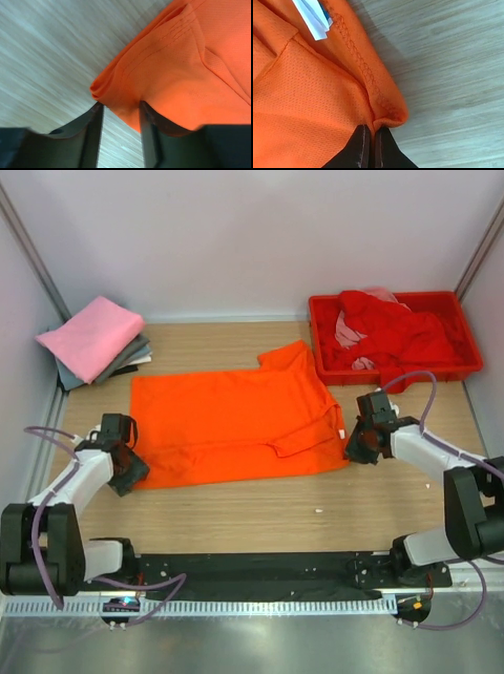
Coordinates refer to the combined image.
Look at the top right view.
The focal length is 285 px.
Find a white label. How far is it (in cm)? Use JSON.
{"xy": [309, 7], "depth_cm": 13.2}
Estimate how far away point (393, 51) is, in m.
0.138
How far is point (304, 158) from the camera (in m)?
0.169
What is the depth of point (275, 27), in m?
0.139
